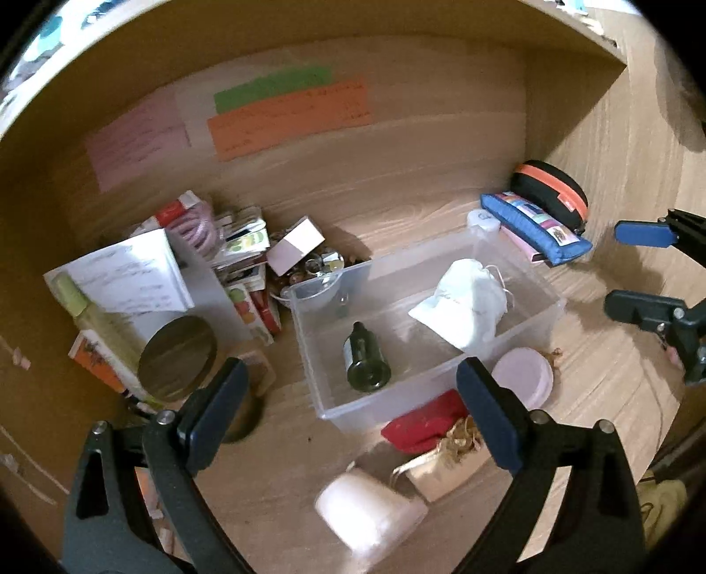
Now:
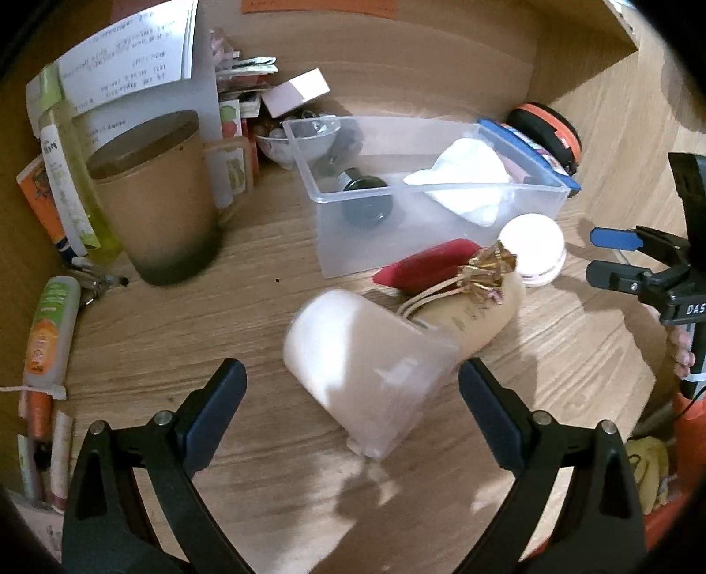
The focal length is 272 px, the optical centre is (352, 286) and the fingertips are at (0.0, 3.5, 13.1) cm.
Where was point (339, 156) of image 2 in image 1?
[348, 293]
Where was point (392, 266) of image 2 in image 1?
[395, 424]
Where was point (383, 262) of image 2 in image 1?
[390, 414]
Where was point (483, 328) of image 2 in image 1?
[460, 473]
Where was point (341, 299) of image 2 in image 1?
[344, 486]
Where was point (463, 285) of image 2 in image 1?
[442, 450]
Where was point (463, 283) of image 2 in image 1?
[442, 449]
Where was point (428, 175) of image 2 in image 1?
[427, 313]
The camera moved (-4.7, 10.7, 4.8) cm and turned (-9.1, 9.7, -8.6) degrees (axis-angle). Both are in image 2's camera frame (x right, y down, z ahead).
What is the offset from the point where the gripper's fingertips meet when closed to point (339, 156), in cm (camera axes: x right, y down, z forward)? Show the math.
In image 1: (348, 293)
Lens distortion: too large to triangulate
Depth ≈ 28.9 cm
Right of the camera ≈ -1.6 cm
Down from the camera ≈ -15.0 cm
From the fingertips = (right, down, depth) - fingertips = (-1.6, -15.0, 28.9) - (0.0, 3.5, 13.1) = (-1.6, -18.5, 15.8) cm
Is that point where the fingertips would close? no
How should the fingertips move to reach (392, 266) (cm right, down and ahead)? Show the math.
In image 1: (395, 424)
Lens distortion: too large to triangulate
Depth ≈ 19.5 cm
Right of the camera = (x - centre x) · depth / focal length = (392 - 352) · 19.5 / 272 = 2.9 cm
Down from the camera = (y - centre y) · depth / focal length = (266 - 286) · 19.5 / 272 = -1.4 cm
From the fingertips = (right, down, depth) - fingertips = (2.9, -1.4, 19.5) - (0.0, 3.5, 13.1) = (2.9, -4.9, 6.4) cm
Is that point where the fingertips would close? no
